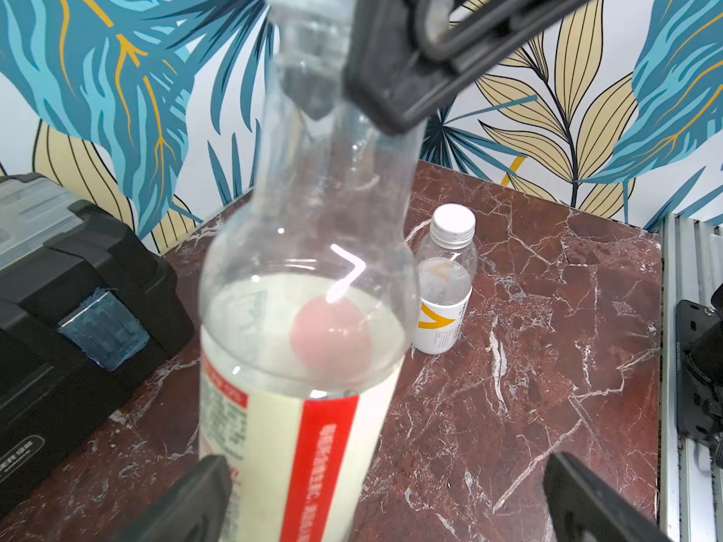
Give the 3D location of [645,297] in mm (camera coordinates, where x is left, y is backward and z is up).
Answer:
(-424, -463, -37)

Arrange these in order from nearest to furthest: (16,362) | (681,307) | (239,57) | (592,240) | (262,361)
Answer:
(262,361), (16,362), (681,307), (592,240), (239,57)

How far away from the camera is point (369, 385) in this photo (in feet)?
0.272

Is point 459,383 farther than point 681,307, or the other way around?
point 681,307

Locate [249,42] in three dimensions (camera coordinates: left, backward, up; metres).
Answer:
(0.194, -0.612, 0.378)

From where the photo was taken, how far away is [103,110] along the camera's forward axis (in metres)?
0.471

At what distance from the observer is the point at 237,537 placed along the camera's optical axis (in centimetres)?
11.0

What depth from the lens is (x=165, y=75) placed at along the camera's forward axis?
51.9 cm

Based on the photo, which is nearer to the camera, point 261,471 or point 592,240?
point 261,471

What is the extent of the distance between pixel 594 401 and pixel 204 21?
740mm

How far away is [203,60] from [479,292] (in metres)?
0.552

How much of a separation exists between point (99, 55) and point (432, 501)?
627 millimetres

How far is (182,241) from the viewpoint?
1.920 ft

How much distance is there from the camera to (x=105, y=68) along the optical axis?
1.508 feet

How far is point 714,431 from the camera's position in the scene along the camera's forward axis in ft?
1.091

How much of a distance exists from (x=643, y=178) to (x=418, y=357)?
531 millimetres

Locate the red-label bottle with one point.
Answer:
(302, 342)

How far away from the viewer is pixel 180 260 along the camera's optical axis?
1.815 ft
